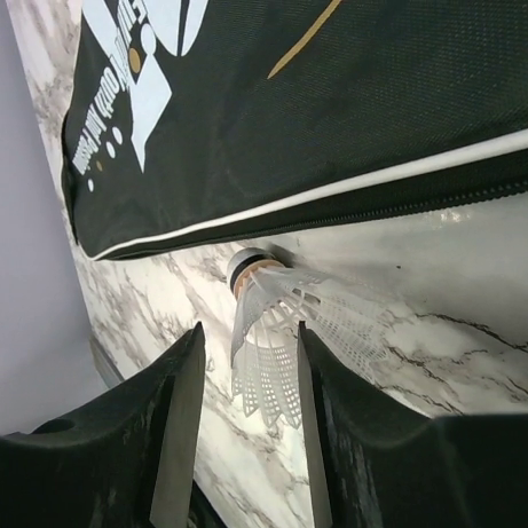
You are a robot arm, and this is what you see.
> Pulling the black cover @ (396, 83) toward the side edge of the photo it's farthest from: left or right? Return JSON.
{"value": "left"}
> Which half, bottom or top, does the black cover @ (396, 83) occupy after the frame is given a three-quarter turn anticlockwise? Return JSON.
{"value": "bottom"}
